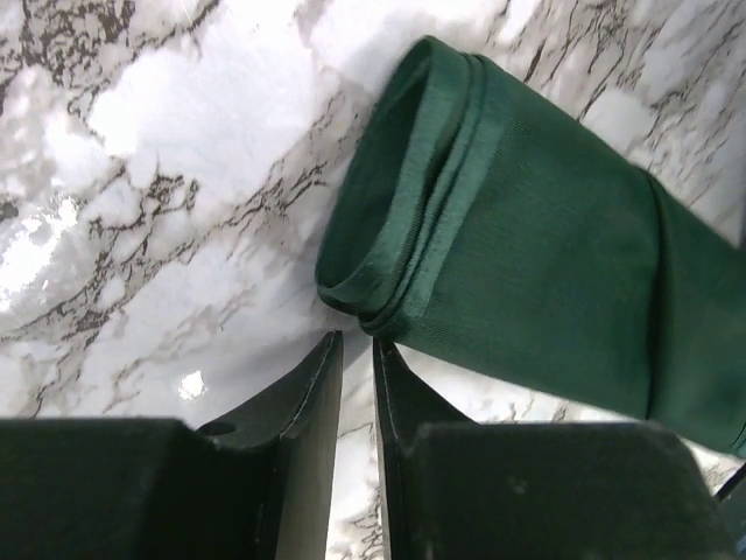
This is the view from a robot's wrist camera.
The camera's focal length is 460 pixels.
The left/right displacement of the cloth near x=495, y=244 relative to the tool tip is 4.4 cm right.
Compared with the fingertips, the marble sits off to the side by 4.4 cm left.
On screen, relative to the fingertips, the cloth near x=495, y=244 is higher.
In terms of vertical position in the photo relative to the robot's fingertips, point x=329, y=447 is further down.
